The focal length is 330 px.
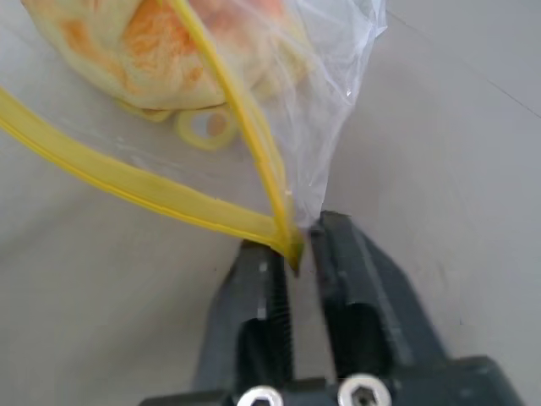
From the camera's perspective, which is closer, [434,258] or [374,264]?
[374,264]

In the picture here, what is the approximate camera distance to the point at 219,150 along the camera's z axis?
0.416 ft

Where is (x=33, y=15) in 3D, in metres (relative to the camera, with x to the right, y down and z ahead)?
(-0.080, -0.063, 0.110)

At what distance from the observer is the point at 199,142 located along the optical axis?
0.416ft

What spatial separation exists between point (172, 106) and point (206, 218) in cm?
5.9

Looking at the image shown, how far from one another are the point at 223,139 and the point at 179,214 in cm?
5.7

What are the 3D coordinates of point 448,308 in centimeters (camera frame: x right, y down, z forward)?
(6.0, 3.5, 10.9)

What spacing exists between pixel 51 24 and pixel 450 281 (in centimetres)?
16.0

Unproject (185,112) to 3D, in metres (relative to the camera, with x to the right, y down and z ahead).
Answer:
(-0.032, -0.034, 0.127)

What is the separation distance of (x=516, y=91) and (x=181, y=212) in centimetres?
16.8

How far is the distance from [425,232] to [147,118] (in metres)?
0.113

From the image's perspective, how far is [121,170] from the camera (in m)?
0.081

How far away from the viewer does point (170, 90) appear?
0.112 m

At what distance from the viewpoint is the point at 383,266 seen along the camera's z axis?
0.071 m

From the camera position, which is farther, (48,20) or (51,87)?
(51,87)

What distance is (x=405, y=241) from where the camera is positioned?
4.63 inches

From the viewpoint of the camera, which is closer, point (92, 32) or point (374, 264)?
point (374, 264)

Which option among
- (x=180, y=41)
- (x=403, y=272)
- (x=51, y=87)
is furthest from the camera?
(x=51, y=87)

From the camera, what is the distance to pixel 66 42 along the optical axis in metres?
0.107

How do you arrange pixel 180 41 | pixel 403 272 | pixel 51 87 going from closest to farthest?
pixel 403 272 < pixel 180 41 < pixel 51 87

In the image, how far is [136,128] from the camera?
0.127 meters

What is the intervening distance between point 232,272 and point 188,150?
0.216 feet

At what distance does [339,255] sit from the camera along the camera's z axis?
0.072 metres
